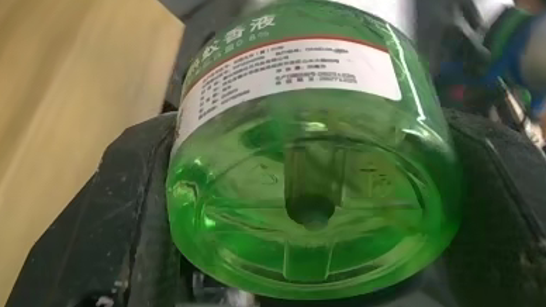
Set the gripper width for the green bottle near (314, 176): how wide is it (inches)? 1.5 inches
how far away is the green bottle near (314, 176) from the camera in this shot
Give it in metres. 0.074 metres
